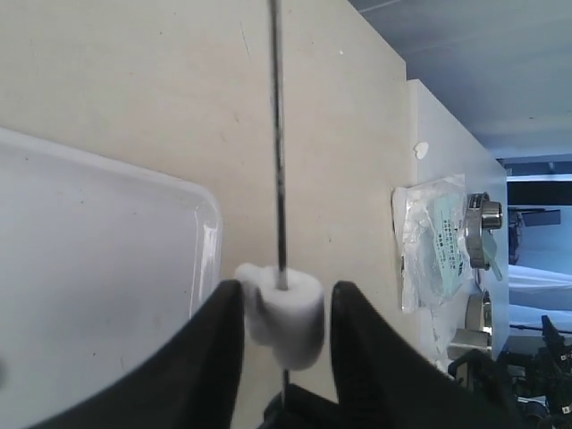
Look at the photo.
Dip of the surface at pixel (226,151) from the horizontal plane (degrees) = 0 deg
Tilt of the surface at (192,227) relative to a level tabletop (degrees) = 1 deg
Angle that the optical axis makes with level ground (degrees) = 33 deg
